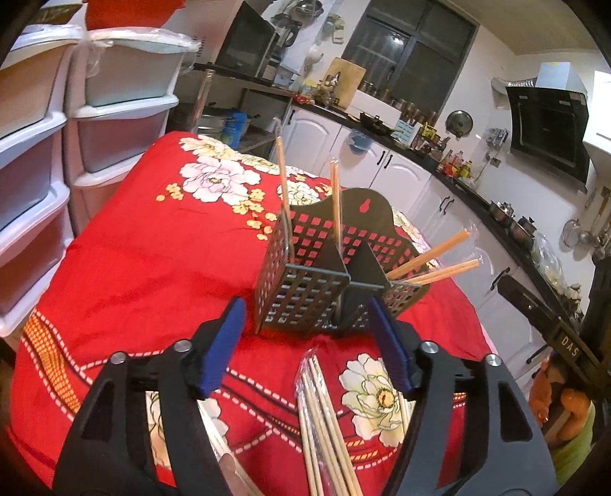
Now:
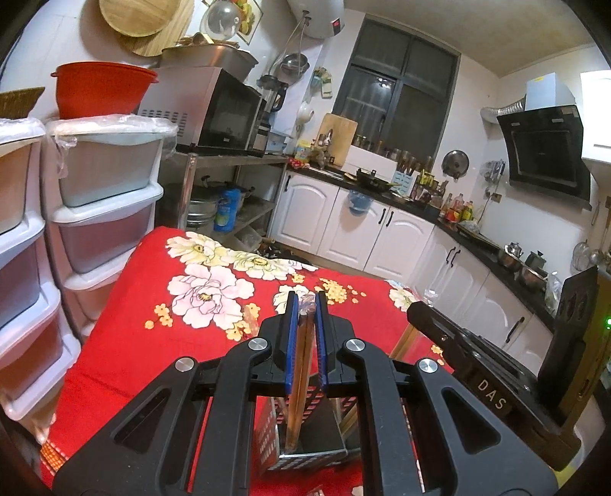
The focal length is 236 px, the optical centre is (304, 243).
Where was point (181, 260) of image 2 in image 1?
[194, 152]
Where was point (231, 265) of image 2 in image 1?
[240, 161]
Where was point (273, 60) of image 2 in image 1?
[288, 2]
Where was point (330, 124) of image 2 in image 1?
[339, 67]
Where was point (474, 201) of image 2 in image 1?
[473, 161]
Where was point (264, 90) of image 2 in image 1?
[278, 27]
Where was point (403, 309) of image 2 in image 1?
[395, 223]
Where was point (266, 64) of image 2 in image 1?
[281, 4]
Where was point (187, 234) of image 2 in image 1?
[199, 136]
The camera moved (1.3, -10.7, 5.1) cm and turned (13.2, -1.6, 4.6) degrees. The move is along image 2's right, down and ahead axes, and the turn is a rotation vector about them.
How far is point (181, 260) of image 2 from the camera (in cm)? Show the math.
Same point in image 1: (194, 152)
Lens distortion: too large to triangulate
Estimated depth: about 44.9 cm
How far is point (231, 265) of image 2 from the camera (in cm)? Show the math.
Same point in image 1: (240, 161)
Lens distortion: too large to triangulate
Estimated depth: about 50.4 cm
